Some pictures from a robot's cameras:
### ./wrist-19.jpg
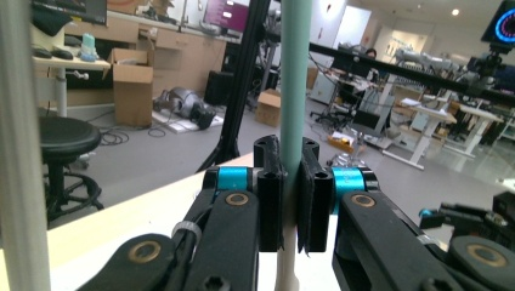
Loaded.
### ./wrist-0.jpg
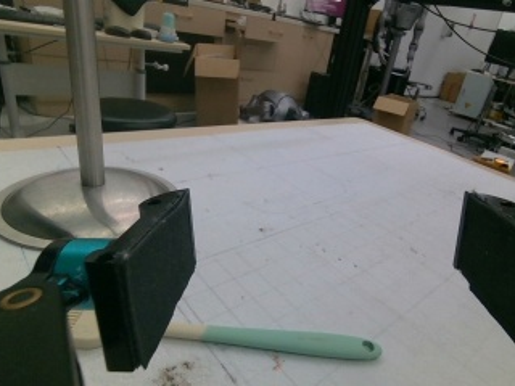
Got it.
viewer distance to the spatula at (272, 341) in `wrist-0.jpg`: 21 centimeters.
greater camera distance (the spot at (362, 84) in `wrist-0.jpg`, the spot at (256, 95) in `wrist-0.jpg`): The spot at (362, 84) in `wrist-0.jpg`.
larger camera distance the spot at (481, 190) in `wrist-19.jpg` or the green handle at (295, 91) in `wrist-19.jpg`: The spot at (481, 190) in `wrist-19.jpg`.
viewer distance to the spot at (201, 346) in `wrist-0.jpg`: 21 centimeters.
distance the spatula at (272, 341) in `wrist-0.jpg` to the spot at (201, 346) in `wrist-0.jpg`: 4 centimeters.
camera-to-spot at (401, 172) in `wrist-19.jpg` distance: 284 centimeters.
